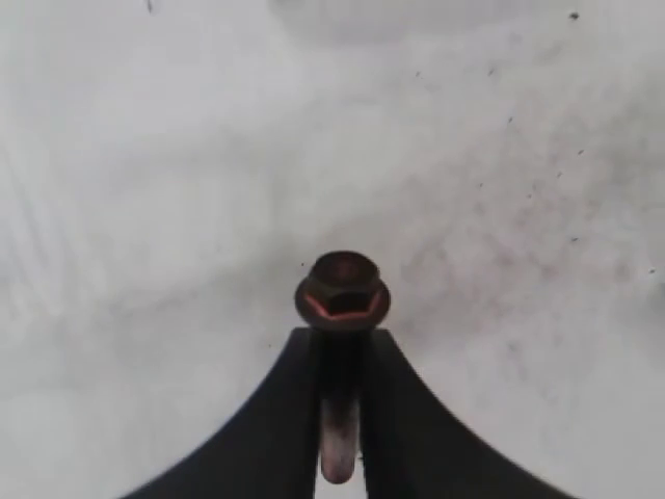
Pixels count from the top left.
Measured from the camera, is the surface at column 281, row 401 farther than the surface at column 565, row 80? (Y/N) Answer: N
Depth to the surface at column 10, row 453, please. Report lengths in centimetres. Roughly is fine. Digits only. Answer: 21
closest to cam between the surface at column 537, row 121 and the rusty bolt at column 343, row 295? Answer: rusty bolt at column 343, row 295
The surface at column 555, row 27 is how far from the camera? Report lengths in centimetres. Roughly is fine. Digits only. Answer: 27
How far apart, point to point, are the surface at column 555, row 27 and the rusty bolt at column 343, row 295? Report lengths in centimetres. Roughly is fine. Digits only. Answer: 24
What's the distance from my viewpoint to the surface at column 456, row 186? Report lengths in centimetres. Roughly is fine. Digits only. Answer: 26
Distance of the surface at column 505, row 183 from the lens? Report lengths in centimetres. Roughly is fine. Digits only. Answer: 26
